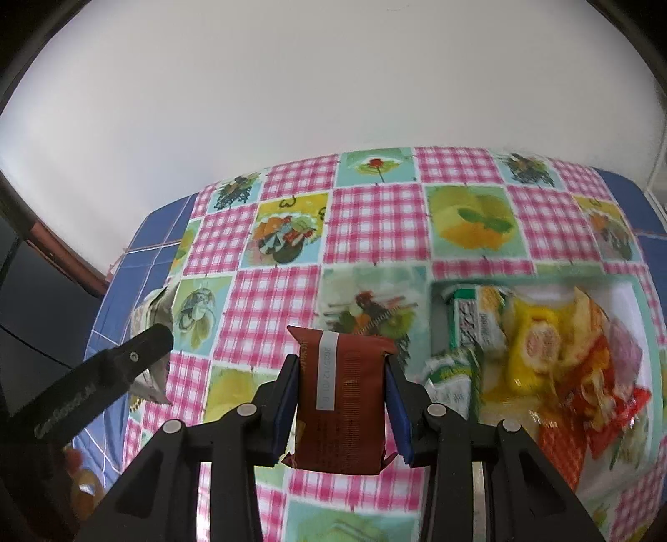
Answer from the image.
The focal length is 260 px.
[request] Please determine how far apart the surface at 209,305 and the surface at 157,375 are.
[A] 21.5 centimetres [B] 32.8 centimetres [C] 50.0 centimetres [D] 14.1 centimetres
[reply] [A]
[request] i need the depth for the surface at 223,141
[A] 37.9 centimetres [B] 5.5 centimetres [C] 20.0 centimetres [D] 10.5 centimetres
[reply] [A]
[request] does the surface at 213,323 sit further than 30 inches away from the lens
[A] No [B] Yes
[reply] [A]
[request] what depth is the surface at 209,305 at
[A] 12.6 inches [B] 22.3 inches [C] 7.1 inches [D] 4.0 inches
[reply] [A]
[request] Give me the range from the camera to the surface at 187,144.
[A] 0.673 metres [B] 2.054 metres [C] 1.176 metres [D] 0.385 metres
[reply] [D]
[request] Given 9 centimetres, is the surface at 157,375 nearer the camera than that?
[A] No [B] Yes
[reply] [A]
